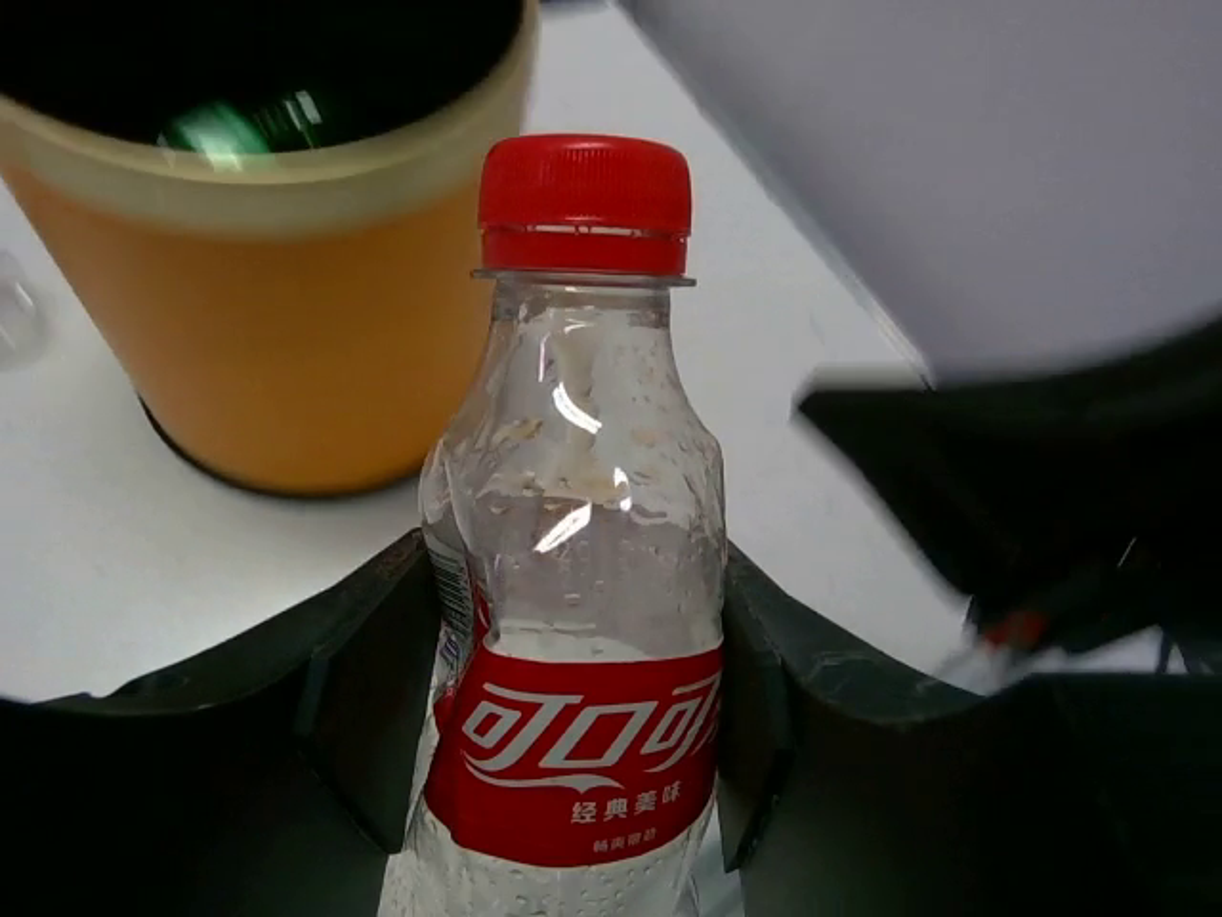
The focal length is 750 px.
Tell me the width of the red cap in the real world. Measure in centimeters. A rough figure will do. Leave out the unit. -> 2
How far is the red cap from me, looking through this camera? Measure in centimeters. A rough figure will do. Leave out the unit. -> 10
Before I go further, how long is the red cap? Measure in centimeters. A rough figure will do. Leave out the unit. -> 3
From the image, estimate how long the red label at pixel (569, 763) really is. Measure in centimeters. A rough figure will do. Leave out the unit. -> 4
